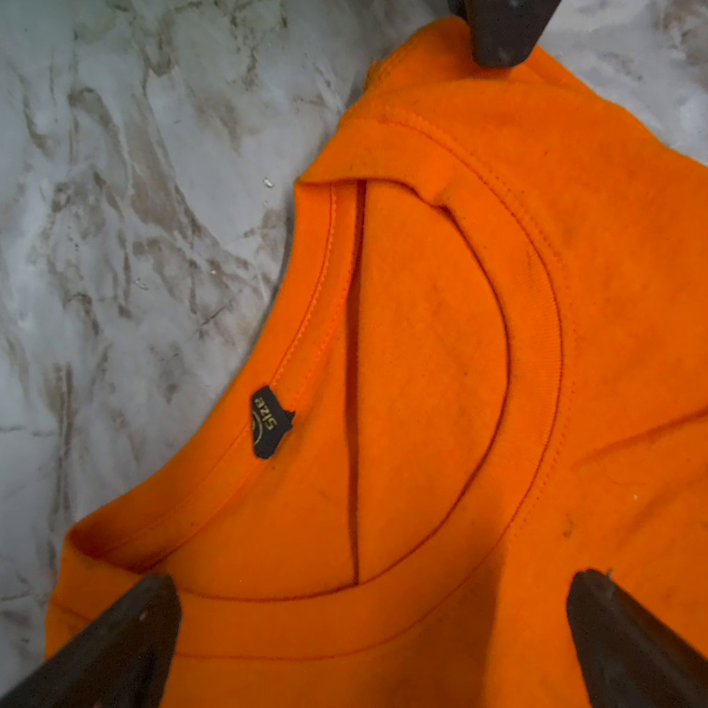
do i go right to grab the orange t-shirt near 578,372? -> yes
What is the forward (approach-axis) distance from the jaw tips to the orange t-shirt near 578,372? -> 42 millimetres
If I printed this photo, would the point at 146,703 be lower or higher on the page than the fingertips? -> lower
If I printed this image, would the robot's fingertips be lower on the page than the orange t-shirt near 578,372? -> yes
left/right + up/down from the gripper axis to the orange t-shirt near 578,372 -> right 60 millimetres / up 33 millimetres
